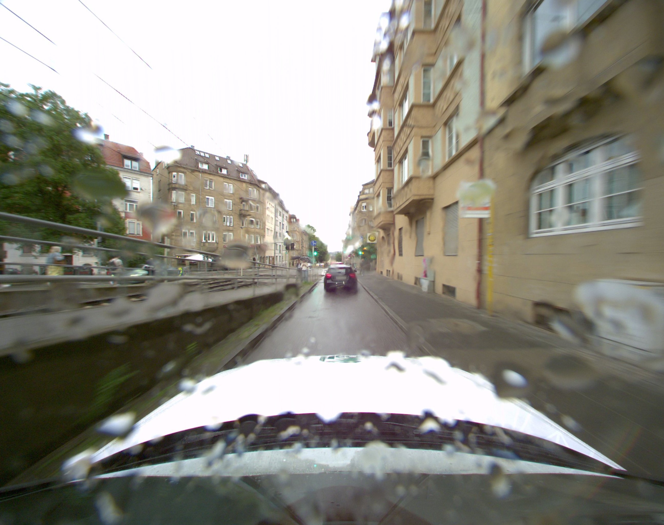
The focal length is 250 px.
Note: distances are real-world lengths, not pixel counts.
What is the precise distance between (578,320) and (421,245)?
344 inches

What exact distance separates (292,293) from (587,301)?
30.7 ft

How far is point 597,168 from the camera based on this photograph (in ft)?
13.8

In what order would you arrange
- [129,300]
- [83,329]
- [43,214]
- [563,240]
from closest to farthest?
[83,329] < [563,240] < [129,300] < [43,214]

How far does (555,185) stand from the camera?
5.01 meters

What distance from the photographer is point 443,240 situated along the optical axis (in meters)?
10.2

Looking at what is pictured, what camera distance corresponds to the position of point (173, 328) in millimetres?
3223

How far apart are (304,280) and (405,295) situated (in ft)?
25.4

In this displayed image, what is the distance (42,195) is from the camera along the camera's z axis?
21207 mm

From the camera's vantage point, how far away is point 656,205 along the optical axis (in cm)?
332

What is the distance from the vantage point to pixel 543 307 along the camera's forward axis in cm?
539

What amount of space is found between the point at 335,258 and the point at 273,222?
61079mm

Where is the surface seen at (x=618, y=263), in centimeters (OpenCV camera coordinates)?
(427, 3, 376)

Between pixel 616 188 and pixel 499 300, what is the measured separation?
11.1 ft

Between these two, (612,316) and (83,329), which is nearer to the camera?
(83,329)

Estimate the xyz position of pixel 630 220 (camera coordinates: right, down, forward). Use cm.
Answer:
(429, -58, 363)

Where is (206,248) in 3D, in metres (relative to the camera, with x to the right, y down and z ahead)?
(-24.95, -2.40, 47.46)

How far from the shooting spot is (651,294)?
3224 mm

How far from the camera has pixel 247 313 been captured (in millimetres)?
5735

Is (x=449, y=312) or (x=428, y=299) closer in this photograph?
(x=449, y=312)

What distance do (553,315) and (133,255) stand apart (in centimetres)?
835

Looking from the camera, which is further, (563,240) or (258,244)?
(258,244)

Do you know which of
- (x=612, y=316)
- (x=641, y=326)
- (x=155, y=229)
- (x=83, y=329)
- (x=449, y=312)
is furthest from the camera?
(x=155, y=229)
